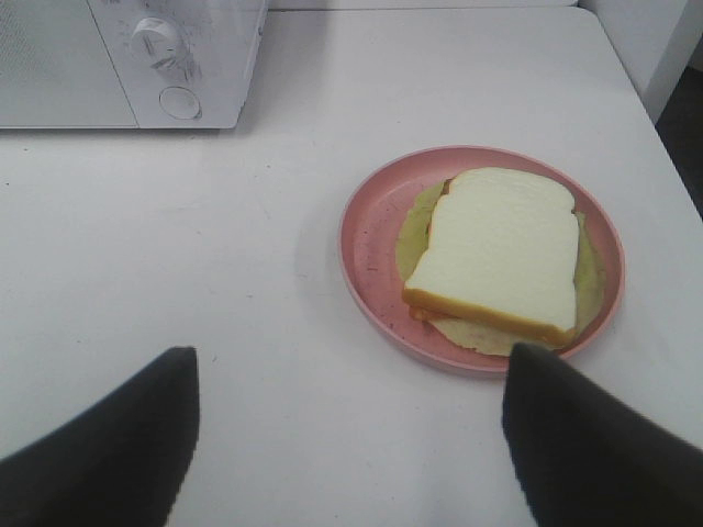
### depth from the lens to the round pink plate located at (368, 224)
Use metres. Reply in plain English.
The round pink plate located at (368, 224) is at a depth of 0.451 m.

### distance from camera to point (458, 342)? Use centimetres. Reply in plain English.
The distance between the lens and point (458, 342) is 37.6 cm.

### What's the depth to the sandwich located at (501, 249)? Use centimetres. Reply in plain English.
The camera sees the sandwich located at (501, 249) at a depth of 37.8 cm.

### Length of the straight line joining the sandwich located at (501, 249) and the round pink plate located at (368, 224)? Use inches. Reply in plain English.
The real-world distance between the sandwich located at (501, 249) and the round pink plate located at (368, 224) is approximately 4.6 in.

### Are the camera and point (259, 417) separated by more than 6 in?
yes

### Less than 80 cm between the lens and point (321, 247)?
yes

